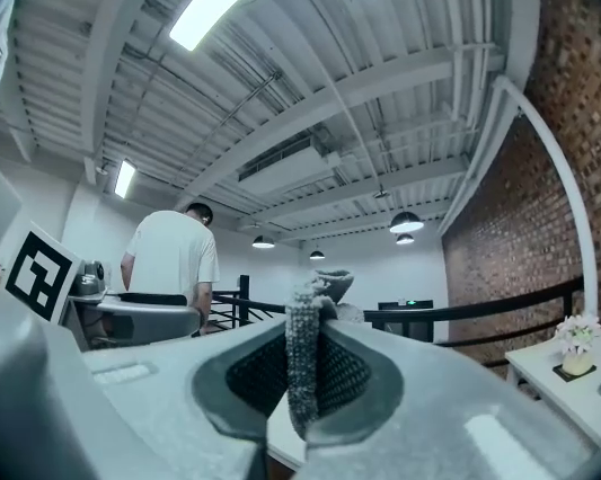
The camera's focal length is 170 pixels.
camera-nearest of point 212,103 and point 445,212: point 212,103
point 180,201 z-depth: 3.19 m
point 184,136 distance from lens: 1.87 m
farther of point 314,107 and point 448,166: point 448,166
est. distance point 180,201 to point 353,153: 3.48 m
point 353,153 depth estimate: 1.93 m
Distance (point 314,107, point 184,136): 1.82 m
